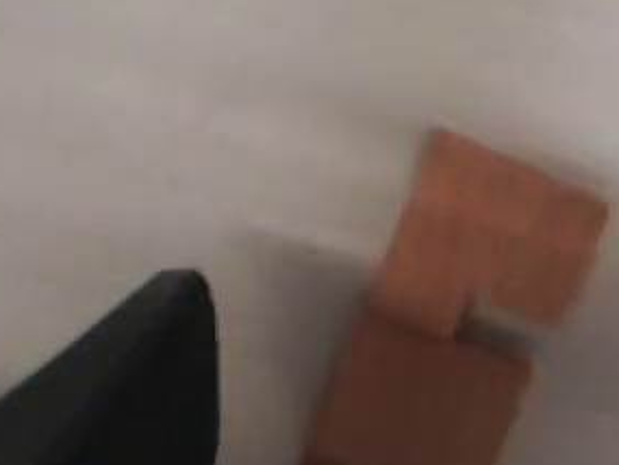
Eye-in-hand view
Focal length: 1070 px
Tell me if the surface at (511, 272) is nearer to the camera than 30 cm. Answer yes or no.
Yes.
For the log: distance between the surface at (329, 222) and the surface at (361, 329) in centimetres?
1.5 cm.
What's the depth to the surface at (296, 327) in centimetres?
15.2 cm.
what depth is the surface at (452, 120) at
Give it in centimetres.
14.4 cm.
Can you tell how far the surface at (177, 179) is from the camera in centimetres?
15.0 cm.
